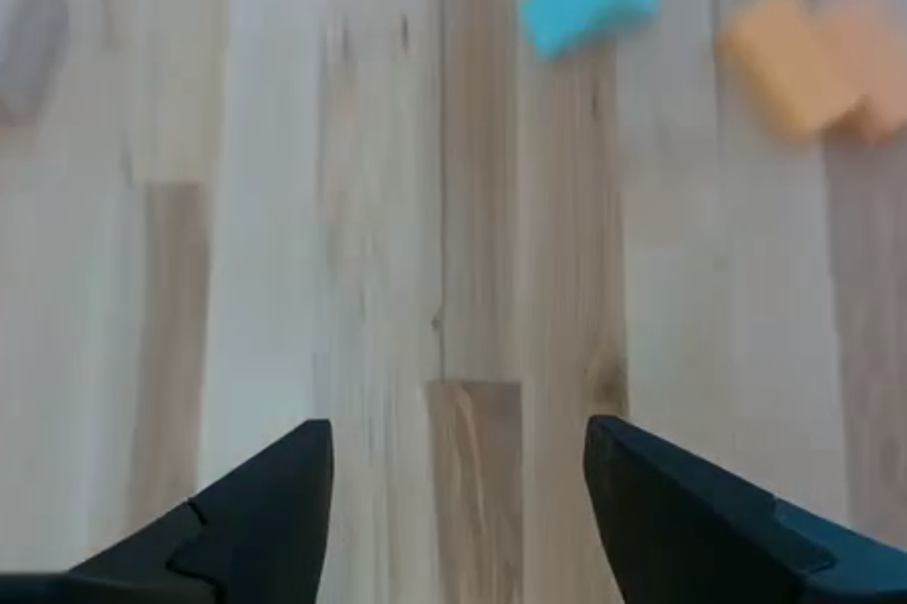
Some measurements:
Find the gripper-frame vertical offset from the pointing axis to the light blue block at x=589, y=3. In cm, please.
up by 9.4 cm
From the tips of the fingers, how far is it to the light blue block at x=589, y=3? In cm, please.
23.8 cm
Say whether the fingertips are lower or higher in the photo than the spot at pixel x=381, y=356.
lower
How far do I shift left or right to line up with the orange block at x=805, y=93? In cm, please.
right by 15.9 cm
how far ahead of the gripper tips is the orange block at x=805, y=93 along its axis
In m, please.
0.193 m
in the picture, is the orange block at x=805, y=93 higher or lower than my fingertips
higher
